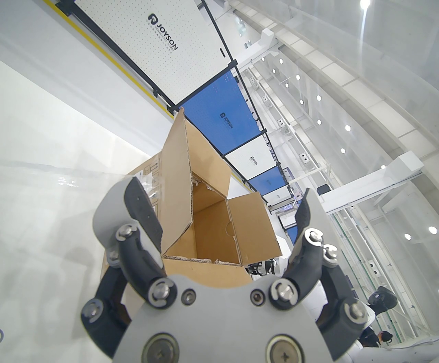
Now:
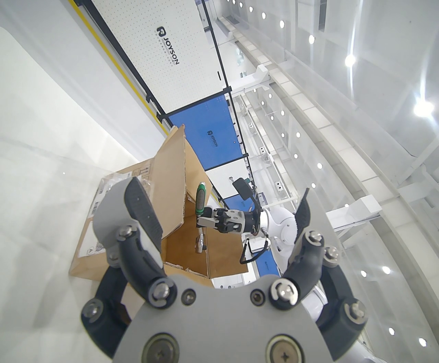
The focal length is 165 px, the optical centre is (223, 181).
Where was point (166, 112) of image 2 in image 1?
[175, 103]
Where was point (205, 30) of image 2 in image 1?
[199, 7]
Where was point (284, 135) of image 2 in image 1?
[303, 102]
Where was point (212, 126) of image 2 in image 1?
[224, 108]
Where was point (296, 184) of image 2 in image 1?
[324, 153]
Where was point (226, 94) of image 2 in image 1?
[232, 69]
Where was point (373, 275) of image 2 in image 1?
[418, 237]
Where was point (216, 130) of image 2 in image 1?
[229, 110]
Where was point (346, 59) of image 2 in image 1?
[361, 2]
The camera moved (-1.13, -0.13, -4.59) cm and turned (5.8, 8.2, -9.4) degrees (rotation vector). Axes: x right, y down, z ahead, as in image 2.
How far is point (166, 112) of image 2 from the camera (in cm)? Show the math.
Match in image 1: (175, 103)
Lens distortion: small
Without the rotation = (175, 103) rotated by (-5.8, -8.2, 9.4) degrees = (163, 111)
Parallax in x = 163 - 166 = -3 px, too small to triangulate
Depth by eye: about 238.5 cm
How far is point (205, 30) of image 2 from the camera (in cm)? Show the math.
Match in image 1: (199, 7)
Lens distortion: too large to triangulate
Depth by eye: about 185.8 cm
